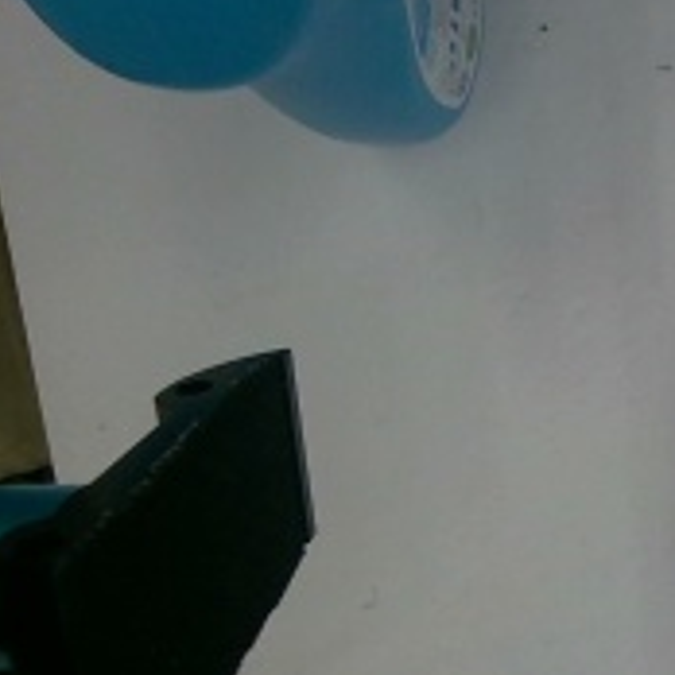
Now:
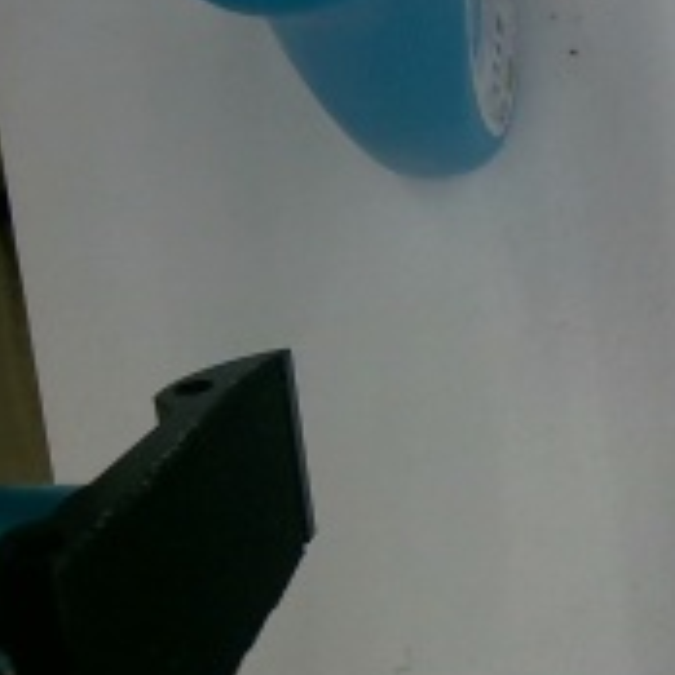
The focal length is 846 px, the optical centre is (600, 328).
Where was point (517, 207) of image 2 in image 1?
[485, 180]
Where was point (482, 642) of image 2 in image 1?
[443, 582]
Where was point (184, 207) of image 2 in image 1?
[163, 168]
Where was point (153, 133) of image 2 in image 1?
[131, 94]
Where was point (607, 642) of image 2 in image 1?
[556, 587]
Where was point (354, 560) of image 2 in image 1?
[326, 506]
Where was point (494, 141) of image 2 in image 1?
[462, 119]
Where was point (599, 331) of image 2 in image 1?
[559, 303]
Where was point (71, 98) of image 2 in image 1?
[50, 55]
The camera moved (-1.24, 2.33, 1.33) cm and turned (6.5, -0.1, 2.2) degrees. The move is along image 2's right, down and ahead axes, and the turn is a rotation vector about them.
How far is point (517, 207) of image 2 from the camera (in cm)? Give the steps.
Same point in image 1: (485, 180)
Lens distortion: small
Without the rotation = (485, 180) rotated by (-6.5, 0.1, -2.2) degrees = (484, 282)
Shift in y = 282 - 207 = 75 px
Pixels from centre = 282 - 328 = -46 px
Depth = (focal length * move down - pixels from centre * move ahead) / shift = (846 * 2.33 - (-46) * 1.33) / 75 = (1971.18 - (-61.18)) / 75 = 2032.36 / 75 = 27.1 cm
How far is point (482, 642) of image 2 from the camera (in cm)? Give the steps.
Same point in image 1: (443, 582)
Lens distortion: small
Without the rotation = (443, 582) rotated by (-6.5, 0.1, -2.2) degrees = (450, 697)
Shift in y = 697 - 642 = 55 px
Pixels from centre = 697 - 328 = 369 px
Depth = (focal length * move down - pixels from centre * move ahead) / shift = (846 * 2.33 - 369 * 1.33) / 55 = (1971.18 - 490.77) / 55 = 1480.41 / 55 = 26.9 cm
